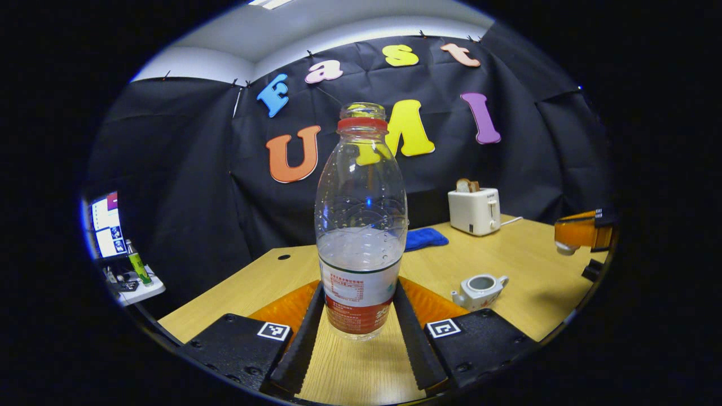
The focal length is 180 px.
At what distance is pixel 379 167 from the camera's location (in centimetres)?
9.6

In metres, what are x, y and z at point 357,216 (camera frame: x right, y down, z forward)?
(-0.001, 0.005, 0.094)

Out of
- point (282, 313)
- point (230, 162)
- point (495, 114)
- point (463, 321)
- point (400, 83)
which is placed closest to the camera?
point (463, 321)

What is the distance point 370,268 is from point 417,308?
0.143ft

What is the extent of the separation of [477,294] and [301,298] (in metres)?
0.204

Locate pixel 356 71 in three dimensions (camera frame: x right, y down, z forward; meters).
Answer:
(-0.018, -0.827, 0.707)

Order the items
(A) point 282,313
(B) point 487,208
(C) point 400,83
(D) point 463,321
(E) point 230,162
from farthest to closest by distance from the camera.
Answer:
1. (E) point 230,162
2. (C) point 400,83
3. (B) point 487,208
4. (A) point 282,313
5. (D) point 463,321

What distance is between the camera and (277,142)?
0.800 metres

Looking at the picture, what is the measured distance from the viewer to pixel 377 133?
0.100 metres

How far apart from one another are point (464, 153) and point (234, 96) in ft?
4.797

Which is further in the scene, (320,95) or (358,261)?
(320,95)

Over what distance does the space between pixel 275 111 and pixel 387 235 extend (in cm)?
107.3

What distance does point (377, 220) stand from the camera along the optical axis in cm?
9.5

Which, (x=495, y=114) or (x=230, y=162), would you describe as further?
(x=230, y=162)

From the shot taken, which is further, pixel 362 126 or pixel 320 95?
pixel 320 95

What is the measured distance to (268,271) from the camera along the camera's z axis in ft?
1.667

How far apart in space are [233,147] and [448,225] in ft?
3.940

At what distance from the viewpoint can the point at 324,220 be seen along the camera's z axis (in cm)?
10.2

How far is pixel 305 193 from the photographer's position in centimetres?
78.1

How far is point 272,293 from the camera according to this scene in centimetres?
36.0

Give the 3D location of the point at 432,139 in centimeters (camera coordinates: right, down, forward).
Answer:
(30.9, -32.8, 67.4)

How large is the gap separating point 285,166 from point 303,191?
17.7 centimetres

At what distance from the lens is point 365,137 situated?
0.326 feet
